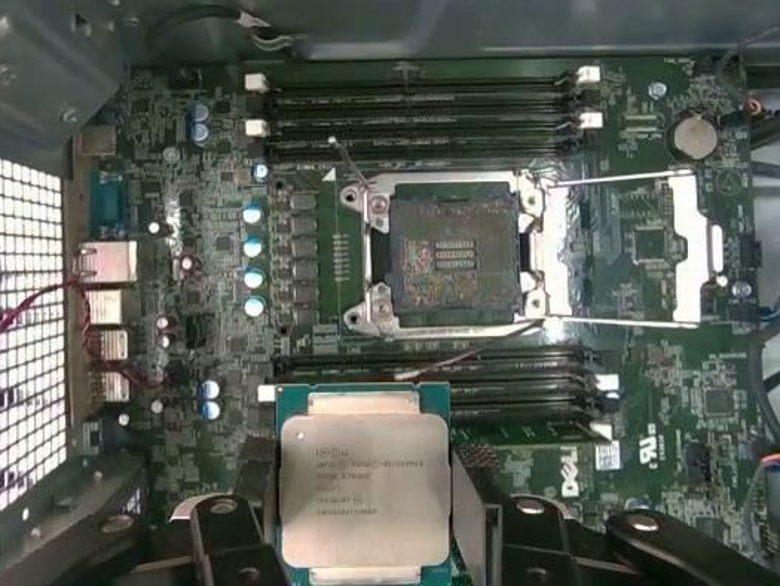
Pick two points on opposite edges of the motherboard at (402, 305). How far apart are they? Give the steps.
Actual size ≈ 29.2 cm
Edges: (111, 308), (756, 302)
Apparent size = √((756 − 111)² + (308 − 302)²) = 645 px
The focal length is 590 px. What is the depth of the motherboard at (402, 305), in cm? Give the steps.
Distance from the camera = focal length × actual size ÷ apparent size = 590 × 29.2 ÷ 645 = 26.7 cm
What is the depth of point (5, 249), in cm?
19.2
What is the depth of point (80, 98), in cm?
20.6
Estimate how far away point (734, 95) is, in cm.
27.6
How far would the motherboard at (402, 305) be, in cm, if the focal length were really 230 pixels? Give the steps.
Distance from the camera = focal length × actual size ÷ apparent size = 230 × 29.2 ÷ 645 = 10.4 cm
